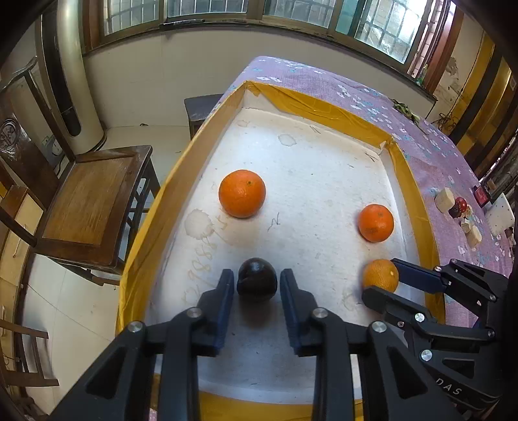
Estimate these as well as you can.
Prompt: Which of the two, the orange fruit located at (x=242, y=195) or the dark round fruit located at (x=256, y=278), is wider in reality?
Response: the orange fruit

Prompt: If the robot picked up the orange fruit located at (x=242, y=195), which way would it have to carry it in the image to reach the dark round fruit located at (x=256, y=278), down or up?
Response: down

